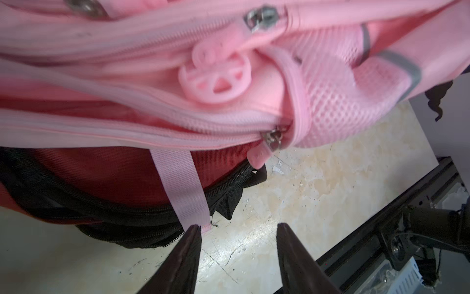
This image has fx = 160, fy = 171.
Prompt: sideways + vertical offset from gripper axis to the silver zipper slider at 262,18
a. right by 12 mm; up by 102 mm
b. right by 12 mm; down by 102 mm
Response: a

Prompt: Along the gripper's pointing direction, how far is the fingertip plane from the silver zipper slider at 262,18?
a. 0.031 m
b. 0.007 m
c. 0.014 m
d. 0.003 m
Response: a

